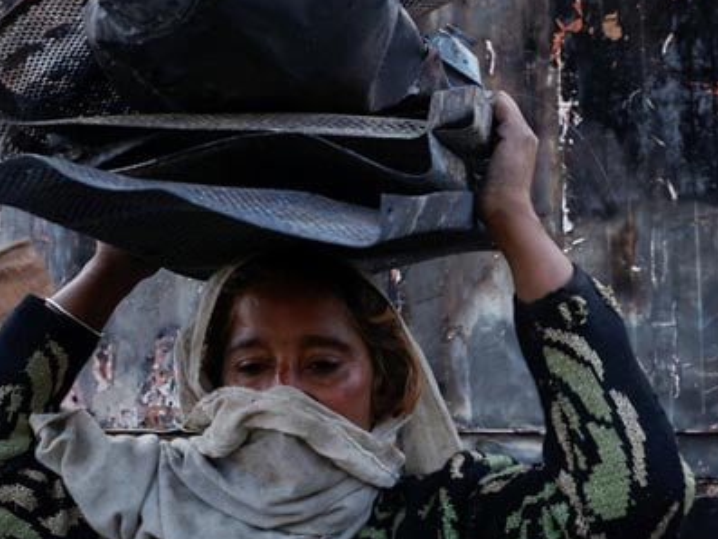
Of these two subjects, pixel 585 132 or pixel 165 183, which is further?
pixel 585 132

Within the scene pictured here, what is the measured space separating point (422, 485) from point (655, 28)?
4.05 meters

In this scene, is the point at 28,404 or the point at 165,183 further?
the point at 28,404

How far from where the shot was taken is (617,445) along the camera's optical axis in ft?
5.42

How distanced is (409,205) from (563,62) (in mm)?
4164

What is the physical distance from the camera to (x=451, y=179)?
5.76 ft

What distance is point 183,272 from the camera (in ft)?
6.70

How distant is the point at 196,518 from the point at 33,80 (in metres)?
0.54

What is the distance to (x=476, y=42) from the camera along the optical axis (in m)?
5.90

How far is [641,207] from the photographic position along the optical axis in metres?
5.67

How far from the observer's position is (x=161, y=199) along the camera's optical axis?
5.53 ft

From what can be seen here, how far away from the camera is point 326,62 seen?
173 centimetres

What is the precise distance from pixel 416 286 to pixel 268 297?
411 centimetres

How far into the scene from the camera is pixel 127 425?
6.41 metres

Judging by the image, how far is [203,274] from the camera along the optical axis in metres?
2.04

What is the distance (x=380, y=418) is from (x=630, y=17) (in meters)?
3.97

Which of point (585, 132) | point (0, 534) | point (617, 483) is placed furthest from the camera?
point (585, 132)

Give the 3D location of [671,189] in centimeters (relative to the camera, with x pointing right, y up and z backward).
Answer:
(103, 27, -562)

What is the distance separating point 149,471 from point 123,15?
536mm

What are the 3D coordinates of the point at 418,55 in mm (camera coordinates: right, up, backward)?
(67, 242, -1900)

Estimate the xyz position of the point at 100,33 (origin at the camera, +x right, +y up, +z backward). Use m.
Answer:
(-0.27, 0.25, -1.76)

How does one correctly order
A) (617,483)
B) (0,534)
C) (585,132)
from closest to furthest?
(617,483)
(0,534)
(585,132)
